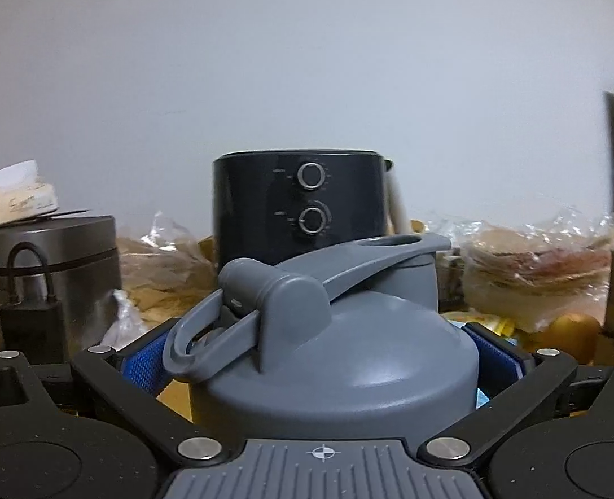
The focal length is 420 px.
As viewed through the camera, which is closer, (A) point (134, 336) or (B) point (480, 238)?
(A) point (134, 336)

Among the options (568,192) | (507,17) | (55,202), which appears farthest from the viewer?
(568,192)

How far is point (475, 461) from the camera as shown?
60mm

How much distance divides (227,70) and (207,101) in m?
0.09

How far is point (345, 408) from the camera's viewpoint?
3.44 inches

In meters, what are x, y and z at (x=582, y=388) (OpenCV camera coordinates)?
(0.068, 0.036, 0.084)

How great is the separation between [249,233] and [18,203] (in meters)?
0.33

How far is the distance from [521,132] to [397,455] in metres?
1.25

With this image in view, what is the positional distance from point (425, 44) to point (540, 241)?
751mm

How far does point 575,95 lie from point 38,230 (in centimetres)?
146.3

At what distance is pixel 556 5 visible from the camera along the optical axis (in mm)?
1067

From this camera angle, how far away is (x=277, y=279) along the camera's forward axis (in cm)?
10.0

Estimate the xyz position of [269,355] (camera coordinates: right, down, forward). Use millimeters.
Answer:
(-9, 25, 97)

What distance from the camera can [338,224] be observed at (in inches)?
22.01

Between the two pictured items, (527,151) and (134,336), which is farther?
(527,151)

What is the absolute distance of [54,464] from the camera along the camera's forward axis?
0.05 m

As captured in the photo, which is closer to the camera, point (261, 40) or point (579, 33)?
point (261, 40)

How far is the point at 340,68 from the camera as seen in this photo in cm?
98.4

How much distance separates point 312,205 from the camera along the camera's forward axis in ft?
1.78

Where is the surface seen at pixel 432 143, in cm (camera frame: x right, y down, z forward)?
(32.7, -27.7, 104.3)

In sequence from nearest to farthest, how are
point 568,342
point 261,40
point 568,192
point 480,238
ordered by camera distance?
point 568,342 < point 480,238 < point 261,40 < point 568,192

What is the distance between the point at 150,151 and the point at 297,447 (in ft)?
3.21

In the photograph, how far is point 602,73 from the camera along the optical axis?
1.12 metres
